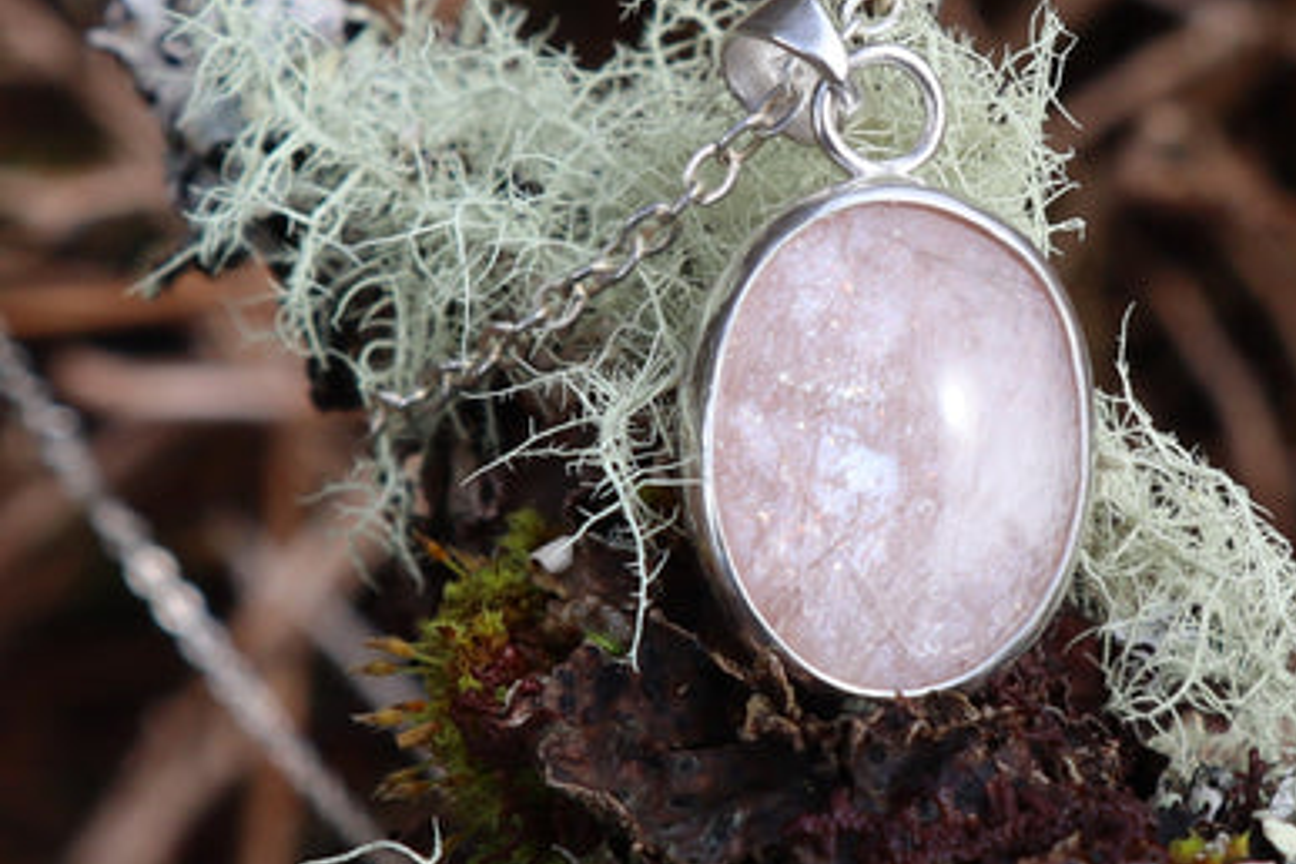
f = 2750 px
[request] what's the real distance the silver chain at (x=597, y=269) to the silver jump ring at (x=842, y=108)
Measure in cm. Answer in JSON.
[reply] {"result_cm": 1.1}
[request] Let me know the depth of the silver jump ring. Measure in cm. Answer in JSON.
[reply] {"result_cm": 9.8}
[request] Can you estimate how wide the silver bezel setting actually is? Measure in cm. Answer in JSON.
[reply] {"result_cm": 1.4}
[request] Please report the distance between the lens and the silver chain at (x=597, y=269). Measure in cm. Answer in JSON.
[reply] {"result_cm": 9.9}
